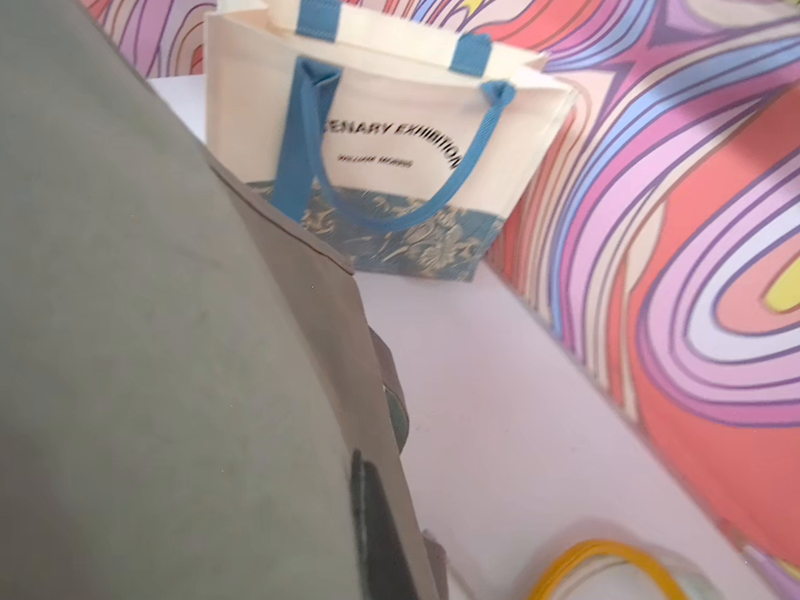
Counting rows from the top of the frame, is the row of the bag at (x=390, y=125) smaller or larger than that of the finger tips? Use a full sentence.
The row number is smaller for the bag at (x=390, y=125).
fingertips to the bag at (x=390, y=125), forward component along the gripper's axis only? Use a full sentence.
The forward offset of the bag at (x=390, y=125) from the gripper's fingertips along the tool axis is 13.7 in.
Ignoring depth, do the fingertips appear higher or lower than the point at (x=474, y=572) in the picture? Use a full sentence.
The fingertips are higher in the picture.
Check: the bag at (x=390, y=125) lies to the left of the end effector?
no
